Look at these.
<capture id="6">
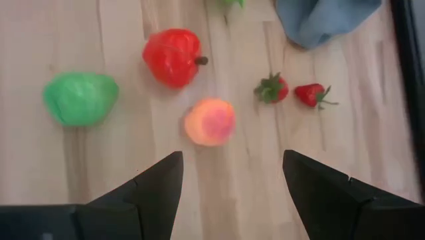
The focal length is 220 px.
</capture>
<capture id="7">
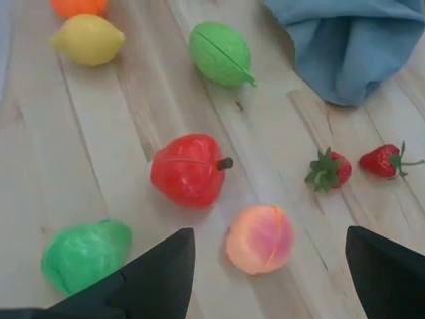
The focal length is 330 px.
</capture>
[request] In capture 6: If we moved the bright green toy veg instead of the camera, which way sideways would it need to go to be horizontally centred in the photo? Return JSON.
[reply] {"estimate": "right"}
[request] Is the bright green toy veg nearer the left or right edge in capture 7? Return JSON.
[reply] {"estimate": "left"}
